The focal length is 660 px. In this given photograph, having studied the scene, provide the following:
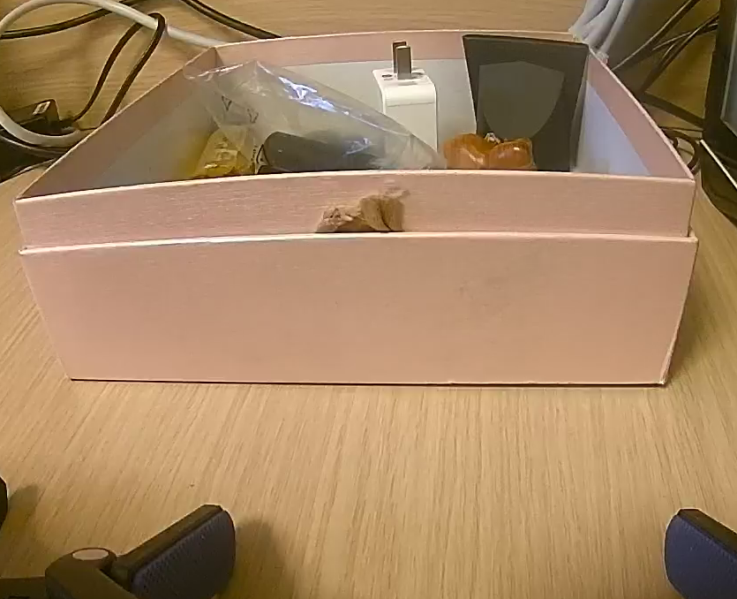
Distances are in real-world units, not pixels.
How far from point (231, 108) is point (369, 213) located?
0.550 feet

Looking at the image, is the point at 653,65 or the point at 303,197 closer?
the point at 303,197

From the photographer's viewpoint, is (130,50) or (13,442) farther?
(130,50)

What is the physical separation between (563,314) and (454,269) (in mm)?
33

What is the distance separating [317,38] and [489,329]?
20.9cm

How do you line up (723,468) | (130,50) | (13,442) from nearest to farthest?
(723,468) < (13,442) < (130,50)

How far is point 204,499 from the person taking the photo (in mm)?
163

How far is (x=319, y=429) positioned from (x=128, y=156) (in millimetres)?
133

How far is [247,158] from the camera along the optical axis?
296 millimetres

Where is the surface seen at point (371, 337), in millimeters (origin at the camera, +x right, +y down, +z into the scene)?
(1, 11, 183)

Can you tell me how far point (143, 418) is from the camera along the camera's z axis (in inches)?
7.50

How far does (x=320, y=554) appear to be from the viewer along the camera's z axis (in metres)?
0.147

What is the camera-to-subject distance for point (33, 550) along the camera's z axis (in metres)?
0.151

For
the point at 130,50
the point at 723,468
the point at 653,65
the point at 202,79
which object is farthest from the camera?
the point at 130,50

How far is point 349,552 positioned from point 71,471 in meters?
0.089

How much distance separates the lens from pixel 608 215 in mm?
156

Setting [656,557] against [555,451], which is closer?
[656,557]

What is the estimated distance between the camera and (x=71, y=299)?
0.187 metres

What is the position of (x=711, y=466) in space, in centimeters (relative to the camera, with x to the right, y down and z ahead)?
(9.3, 4.4, 15.6)

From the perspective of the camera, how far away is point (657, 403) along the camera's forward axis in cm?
17.9

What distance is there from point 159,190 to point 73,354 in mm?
71

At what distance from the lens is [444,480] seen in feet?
0.536

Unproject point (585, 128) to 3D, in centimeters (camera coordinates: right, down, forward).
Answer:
(9.7, -8.0, 28.2)
